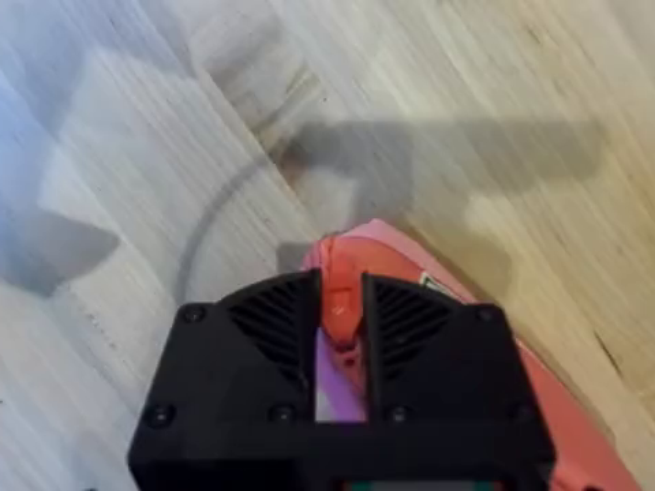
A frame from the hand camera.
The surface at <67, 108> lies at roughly 0.27 meters from the camera.
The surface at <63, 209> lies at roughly 0.28 meters from the camera.
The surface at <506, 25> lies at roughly 0.25 meters from the camera.
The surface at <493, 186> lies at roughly 0.26 meters from the camera.
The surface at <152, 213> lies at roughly 0.28 meters from the camera.
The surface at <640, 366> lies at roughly 0.27 meters from the camera.
